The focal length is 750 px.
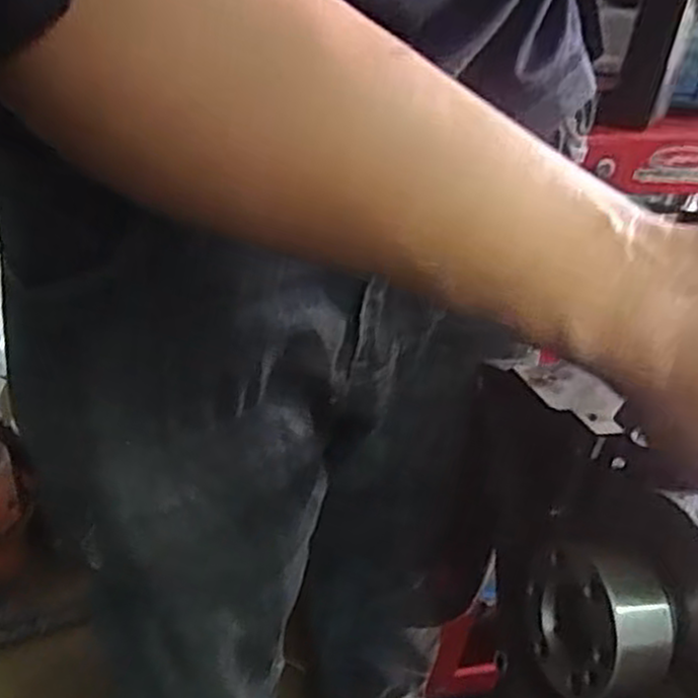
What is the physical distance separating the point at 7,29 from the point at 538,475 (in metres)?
0.347

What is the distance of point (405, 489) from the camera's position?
565mm

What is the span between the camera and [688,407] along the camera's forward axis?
27.1 centimetres

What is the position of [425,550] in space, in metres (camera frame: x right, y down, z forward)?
(0.060, 0.165, 0.604)

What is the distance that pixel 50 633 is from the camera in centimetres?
93.4

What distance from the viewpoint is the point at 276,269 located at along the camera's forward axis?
1.300ft

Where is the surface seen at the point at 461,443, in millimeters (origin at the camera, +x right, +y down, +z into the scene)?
(74, 69, 539)

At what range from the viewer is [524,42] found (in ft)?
1.490

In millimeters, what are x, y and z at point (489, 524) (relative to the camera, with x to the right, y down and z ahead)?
(103, 135, 575)

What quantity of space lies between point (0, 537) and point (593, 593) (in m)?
0.904

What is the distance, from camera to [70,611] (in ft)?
3.153

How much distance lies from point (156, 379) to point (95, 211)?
3.32 inches

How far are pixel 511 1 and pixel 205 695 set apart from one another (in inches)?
16.52

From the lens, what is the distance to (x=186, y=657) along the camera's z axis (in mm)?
433

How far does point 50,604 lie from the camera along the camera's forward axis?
96.3 centimetres

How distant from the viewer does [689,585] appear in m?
0.343
